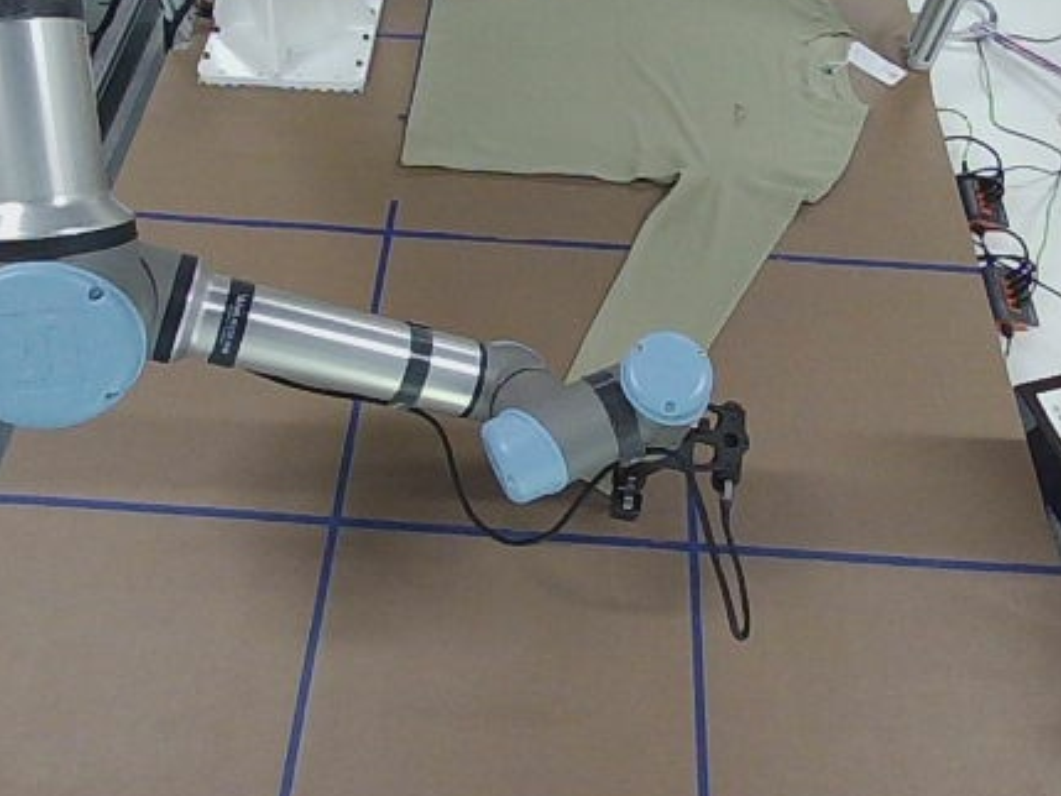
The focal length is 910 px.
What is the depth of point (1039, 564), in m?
0.987
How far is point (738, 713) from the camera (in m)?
0.911
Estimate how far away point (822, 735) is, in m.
0.897
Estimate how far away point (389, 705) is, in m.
0.914
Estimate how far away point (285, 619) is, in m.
0.962
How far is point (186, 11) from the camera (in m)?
1.433
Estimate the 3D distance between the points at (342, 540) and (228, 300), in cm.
36.7
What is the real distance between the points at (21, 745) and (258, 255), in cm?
60.4
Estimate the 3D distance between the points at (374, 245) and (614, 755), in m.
0.675
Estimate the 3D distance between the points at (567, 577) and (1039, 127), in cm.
112.2
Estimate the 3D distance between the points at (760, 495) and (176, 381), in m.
0.708
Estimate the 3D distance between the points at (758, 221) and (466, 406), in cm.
59.8
